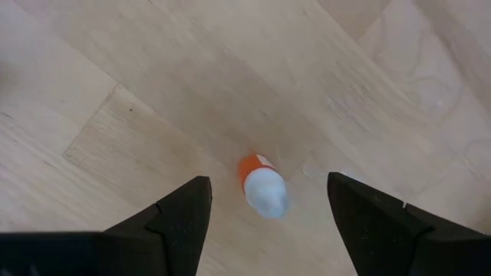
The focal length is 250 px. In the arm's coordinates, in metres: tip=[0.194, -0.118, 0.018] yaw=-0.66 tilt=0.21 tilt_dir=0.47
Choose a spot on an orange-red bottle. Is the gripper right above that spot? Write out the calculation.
Orange-red bottle: pixel (259, 184)
Spot straight below the gripper: (269, 181)
Gap right in the image ≈ -0.005 m
Gap up in the image ≈ 0.001 m
Image right, in the arm's axes = (cos(yaw), sin(yaw)) = (cos(-0.66), sin(-0.66)) = (0.790, -0.613)
Image up, in the arm's axes = (-sin(yaw), cos(yaw)) = (0.613, 0.790)
Move = gap right × image right + gap up × image up = -0.005 × (0.790, -0.613) + 0.001 × (0.613, 0.790) = (-0.003, 0.004) m
Target = tip + move = (0.194, -0.118) + (-0.003, 0.004) = (0.191, -0.114) m
Length of the move = √((-0.003)² + 0.004²) = 0.005 m
Lined up (within 0.02 m)? 0.005 < 0.02, so yes
